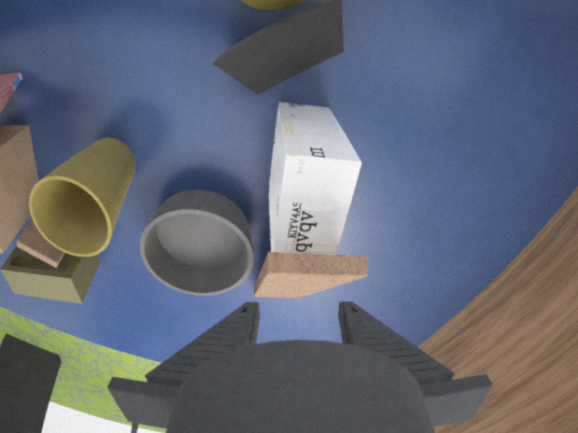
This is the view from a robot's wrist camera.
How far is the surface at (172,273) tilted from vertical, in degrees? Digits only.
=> 6
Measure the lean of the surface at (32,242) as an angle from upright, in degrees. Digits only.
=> 1
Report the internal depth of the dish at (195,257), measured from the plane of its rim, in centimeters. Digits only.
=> 3.7
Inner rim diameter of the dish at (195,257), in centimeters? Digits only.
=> 10.9
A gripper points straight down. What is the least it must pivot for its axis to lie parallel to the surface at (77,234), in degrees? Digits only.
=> 7
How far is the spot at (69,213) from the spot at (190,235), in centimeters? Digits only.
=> 13.5
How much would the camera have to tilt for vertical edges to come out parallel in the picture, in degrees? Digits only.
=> 54
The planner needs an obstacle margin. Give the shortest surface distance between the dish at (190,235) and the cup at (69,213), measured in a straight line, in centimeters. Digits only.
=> 3.2
